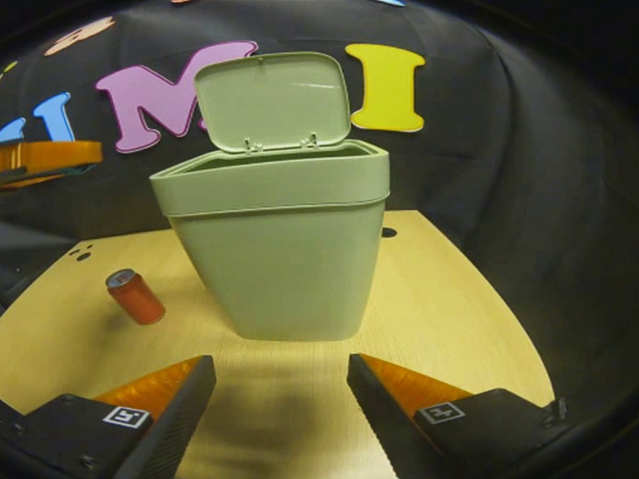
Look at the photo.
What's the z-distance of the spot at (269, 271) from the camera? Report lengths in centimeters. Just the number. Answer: 25.9
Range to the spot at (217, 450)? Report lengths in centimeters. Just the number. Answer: 19.3
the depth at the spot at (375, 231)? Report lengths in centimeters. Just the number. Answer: 23.9
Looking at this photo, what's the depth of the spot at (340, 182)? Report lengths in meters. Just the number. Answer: 0.194
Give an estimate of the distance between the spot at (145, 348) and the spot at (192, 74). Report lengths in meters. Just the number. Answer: 0.594
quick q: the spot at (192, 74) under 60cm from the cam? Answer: Yes.
